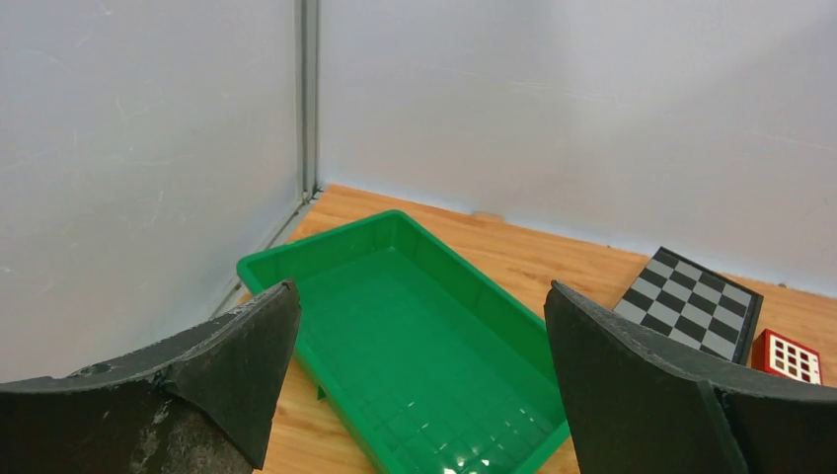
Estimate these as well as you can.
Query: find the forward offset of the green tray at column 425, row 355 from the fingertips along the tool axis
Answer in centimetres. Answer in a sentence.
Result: Along the gripper's pointing direction, the green tray lies ahead of the fingertips by 12.8 centimetres.
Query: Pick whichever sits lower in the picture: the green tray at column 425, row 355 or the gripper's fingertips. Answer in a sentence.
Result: In the picture, the green tray at column 425, row 355 appears lower than the gripper's fingertips.
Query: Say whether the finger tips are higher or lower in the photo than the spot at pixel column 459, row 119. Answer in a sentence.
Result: In the photo, the finger tips appear lower than the spot at pixel column 459, row 119.
